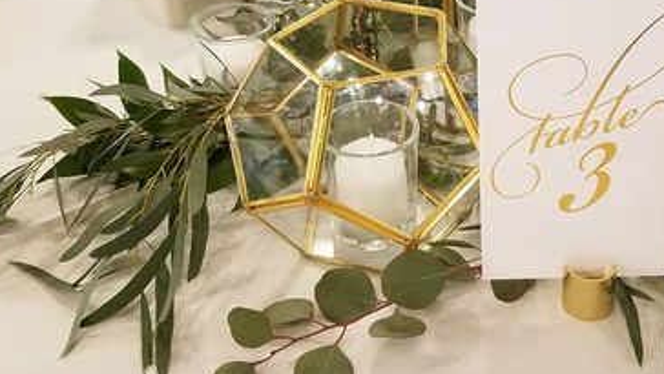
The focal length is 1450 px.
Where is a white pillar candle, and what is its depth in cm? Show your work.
Pixel: (374, 179)
Edges: (352, 141), (402, 225)
Size in the image = √((402 - 352)² + (225 - 141)²) = 98 px
Real size ≈ 5.5 cm
Distance from the camera = focal length · real size / size in the image = 1450 · 5.5 / 98 = 81.4 cm
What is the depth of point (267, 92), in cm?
84.8
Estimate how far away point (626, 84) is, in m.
0.769
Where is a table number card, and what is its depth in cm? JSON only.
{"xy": [593, 119], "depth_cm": 77.6}
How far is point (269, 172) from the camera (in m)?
0.872
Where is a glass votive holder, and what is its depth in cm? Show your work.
Pixel: (373, 166)
Edges: (373, 101), (374, 249)
Size in the image = √((374 - 373)² + (249 - 101)²) = 148 px
Real size ≈ 8.5 cm
Distance from the camera = focal length · real size / size in the image = 1450 · 8.5 / 148 = 83.3 cm
